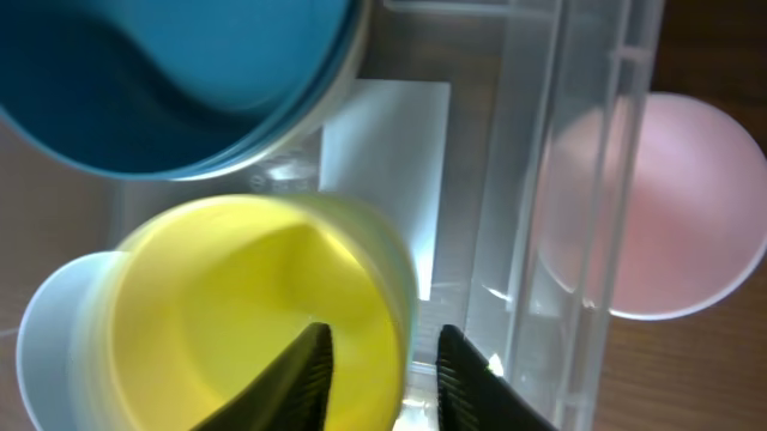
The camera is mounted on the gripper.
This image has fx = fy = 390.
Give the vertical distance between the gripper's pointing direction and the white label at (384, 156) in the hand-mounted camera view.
Estimate: 10 mm up.
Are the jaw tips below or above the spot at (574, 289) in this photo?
In the photo, the jaw tips are below the spot at (574, 289).
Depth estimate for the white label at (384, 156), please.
It's roughly 219 mm from the lens.
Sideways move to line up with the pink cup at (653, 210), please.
Looks like 144 mm right.
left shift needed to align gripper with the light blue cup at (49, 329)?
Yes
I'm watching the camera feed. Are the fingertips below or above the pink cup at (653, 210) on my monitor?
The fingertips appear below the pink cup at (653, 210) in the image.
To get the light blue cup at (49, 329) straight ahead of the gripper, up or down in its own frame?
Go down.
